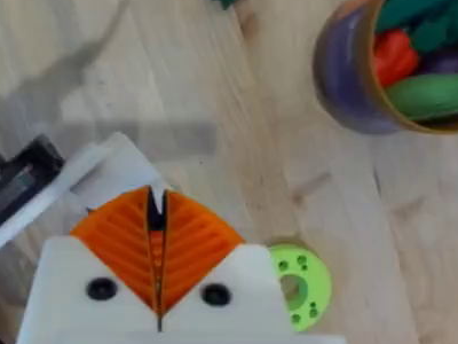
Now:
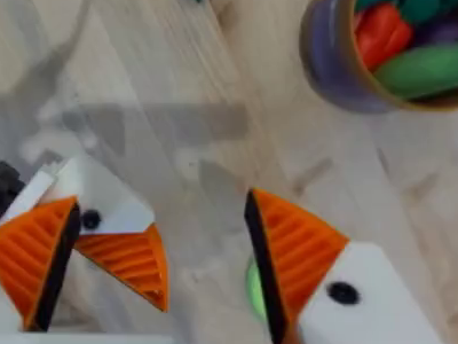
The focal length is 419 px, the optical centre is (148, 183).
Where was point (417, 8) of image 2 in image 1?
[425, 38]
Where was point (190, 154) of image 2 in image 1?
[202, 153]
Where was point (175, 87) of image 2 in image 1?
[195, 87]
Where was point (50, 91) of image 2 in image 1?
[77, 81]
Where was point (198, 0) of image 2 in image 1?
[225, 8]
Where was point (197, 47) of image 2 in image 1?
[219, 52]
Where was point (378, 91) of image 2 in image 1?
[389, 109]
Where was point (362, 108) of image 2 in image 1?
[363, 128]
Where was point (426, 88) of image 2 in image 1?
[428, 112]
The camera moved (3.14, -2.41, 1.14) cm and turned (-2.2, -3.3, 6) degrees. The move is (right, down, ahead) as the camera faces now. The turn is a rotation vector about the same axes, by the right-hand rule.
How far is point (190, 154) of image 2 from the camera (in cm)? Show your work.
Same point in image 1: (202, 153)
Lens distortion: small
Without the rotation = (202, 153) rotated by (2.2, 3.3, -6) degrees = (223, 130)
Shift in x = 223 - 190 = 33 px
Pixels from centre = 223 - 148 = 75 px
Depth = (focal length * move right - pixels from centre * move ahead) / shift = (419 * 3.14 - 75 * 1.14) / 33 = (1315.66 - 85.5) / 33 = 1230.16 / 33 = 37.3 cm
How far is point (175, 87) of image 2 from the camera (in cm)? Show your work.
Same point in image 1: (195, 87)
Lens distortion: small
Without the rotation = (195, 87) rotated by (2.2, 3.3, -6) degrees = (209, 63)
Shift in x = 209 - 175 = 34 px
Pixels from centre = 209 - 148 = 61 px
Depth = (focal length * move right - pixels from centre * move ahead) / shift = (419 * 3.14 - 61 * 1.14) / 34 = (1315.66 - 69.54) / 34 = 1246.12 / 34 = 36.7 cm
